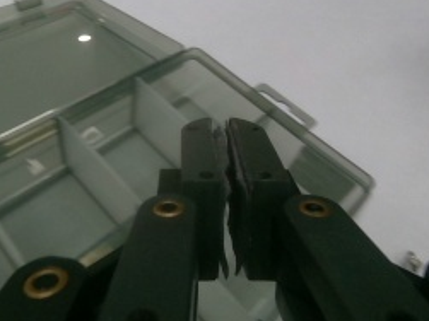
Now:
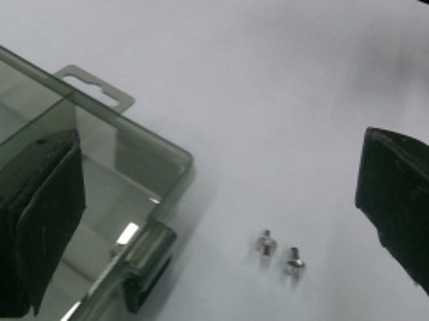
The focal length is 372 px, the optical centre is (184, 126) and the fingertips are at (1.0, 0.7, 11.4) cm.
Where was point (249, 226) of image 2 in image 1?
[395, 245]
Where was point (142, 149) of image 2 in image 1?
[324, 165]
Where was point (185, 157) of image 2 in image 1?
[365, 179]
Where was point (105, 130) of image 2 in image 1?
[293, 144]
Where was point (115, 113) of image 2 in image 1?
[307, 131]
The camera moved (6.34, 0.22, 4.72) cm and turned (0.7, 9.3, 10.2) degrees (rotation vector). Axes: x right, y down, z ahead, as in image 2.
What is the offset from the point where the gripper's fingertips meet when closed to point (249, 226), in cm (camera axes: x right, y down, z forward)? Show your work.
Same point in image 1: (395, 245)
Lens distortion: small
Without the rotation = (395, 245) rotated by (-0.7, -9.3, -10.2) degrees = (338, 209)
Shift in x = 338 - 249 = 89 px
Pixels from centre = 338 - 184 = 154 px
Depth = (focal length * move right - pixels from centre * move ahead) / shift = (372 * 6.34 - 154 * 4.72) / 89 = (2358.48 - 726.88) / 89 = 1631.6 / 89 = 18.3 cm
Right of the camera = (x - centre x) * depth / focal length = (249 - 184) * 18.3 / 372 = 3.2 cm
Down from the camera = (y - centre y) * depth / focal length = (226 - 126) * 18.3 / 372 = 4.9 cm
From the fingertips = (right, down, depth) - fingertips = (3.2, 4.9, 18.3) - (1.0, 0.7, 11.4) = (2.2, 4.2, 6.9) cm
Between the fingers? no
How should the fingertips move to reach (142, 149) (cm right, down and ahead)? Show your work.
Same point in image 1: (324, 165)
Lens distortion: small
Without the rotation = (324, 165) rotated by (-0.7, -9.3, -10.2) degrees = (264, 149)
Shift in x = 264 - 142 = 122 px
Pixels from centre = 264 - 184 = 80 px
Depth = (focal length * move right - pixels from centre * move ahead) / shift = (372 * 6.34 - 80 * 4.72) / 122 = (2358.48 - 377.6) / 122 = 1980.88 / 122 = 16.2 cm
Right of the camera = (x - centre x) * depth / focal length = (142 - 184) * 16.2 / 372 = -1.8 cm
Down from the camera = (y - centre y) * depth / focal length = (149 - 126) * 16.2 / 372 = 1.0 cm
From the fingertips = (right, down, depth) - fingertips = (-1.8, 1.0, 16.2) - (1.0, 0.7, 11.4) = (-2.8, 0.3, 4.8) cm
Between the fingers? no
